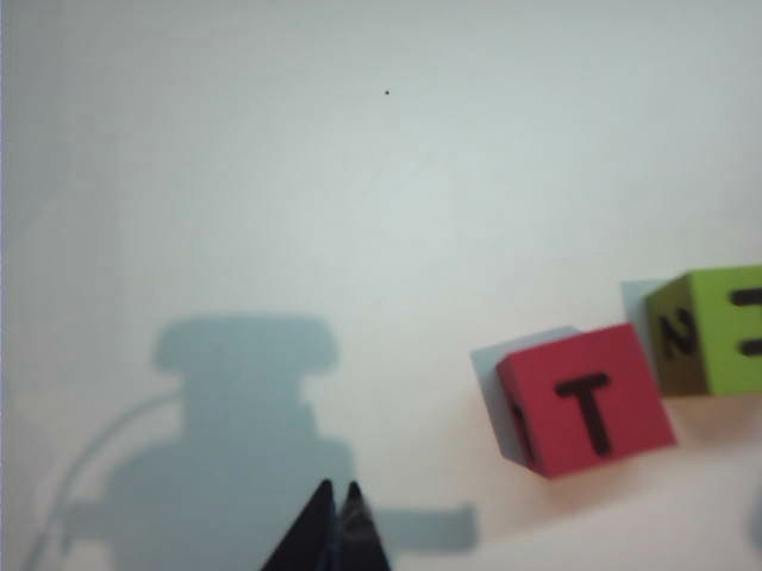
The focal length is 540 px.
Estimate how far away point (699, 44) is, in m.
0.289
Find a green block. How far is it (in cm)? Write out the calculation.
Pixel: (705, 315)
Edges: (704, 270), (704, 393)
Span in the image = 393 − 270 = 123 px
True span ≈ 4.8 cm
Distance = focal length × true span / span in the image = 540 × 4.8 / 123 = 21.1 cm
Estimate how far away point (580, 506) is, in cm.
25.1
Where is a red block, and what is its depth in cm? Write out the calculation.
Pixel: (580, 391)
Edges: (514, 421), (653, 381)
Span in the image = √((653 − 514)² + (421 − 381)²) = 145 px
True span ≈ 6.1 cm
Distance = focal length × true span / span in the image = 540 × 6.1 / 145 = 22.7 cm
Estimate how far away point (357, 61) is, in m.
0.307
